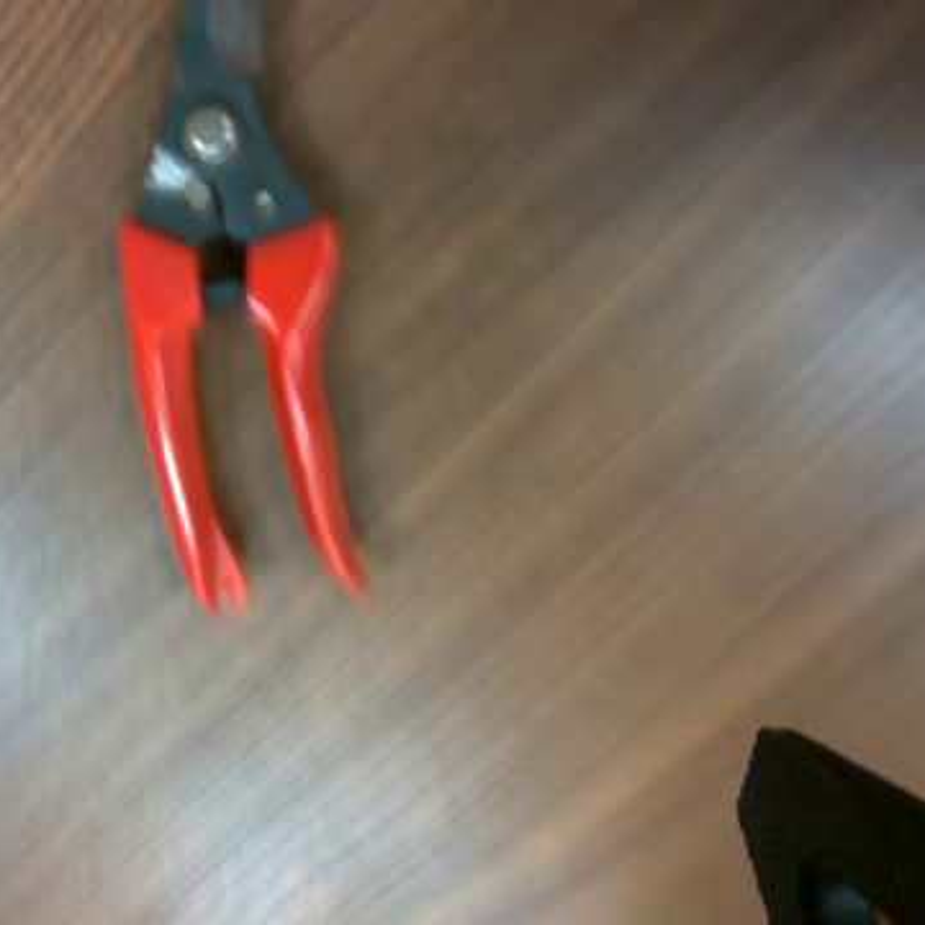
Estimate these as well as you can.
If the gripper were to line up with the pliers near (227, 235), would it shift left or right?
left
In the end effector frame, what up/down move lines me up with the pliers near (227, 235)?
1.5 inches up
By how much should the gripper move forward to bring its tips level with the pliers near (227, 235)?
5.0 inches
